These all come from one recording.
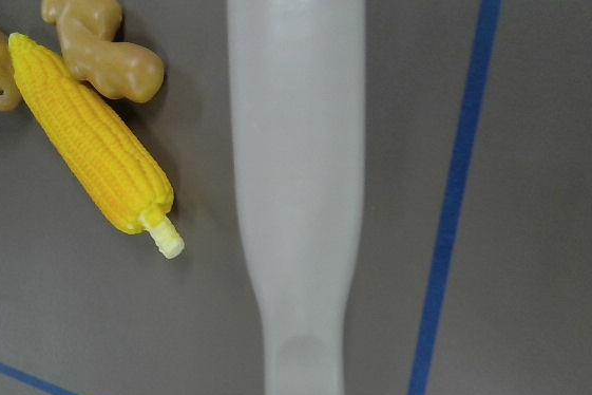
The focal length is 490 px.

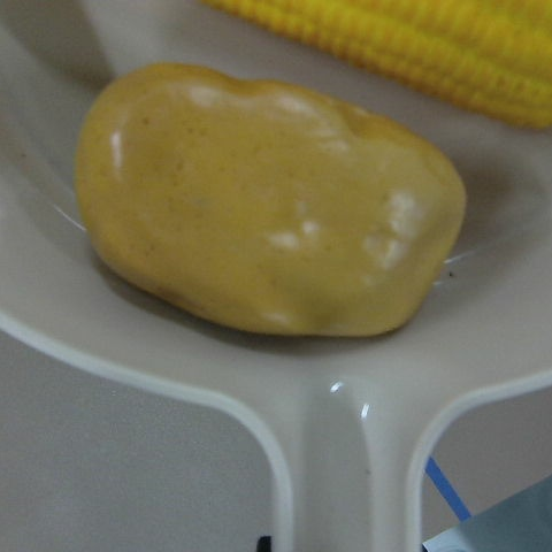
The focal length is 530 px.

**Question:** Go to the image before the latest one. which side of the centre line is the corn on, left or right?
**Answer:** left

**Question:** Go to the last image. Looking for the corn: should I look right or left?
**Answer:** right

